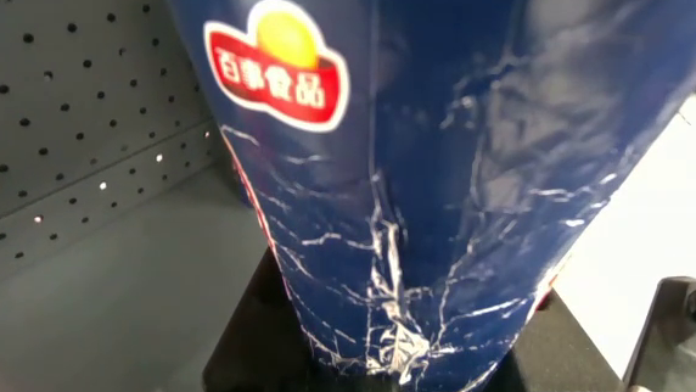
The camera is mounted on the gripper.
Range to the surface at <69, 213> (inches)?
The depth is 12.3 inches.

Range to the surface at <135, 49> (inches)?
The depth is 11.3 inches.

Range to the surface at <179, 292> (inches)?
The depth is 12.4 inches.

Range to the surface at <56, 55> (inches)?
The depth is 9.9 inches.

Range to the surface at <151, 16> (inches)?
The depth is 11.2 inches.

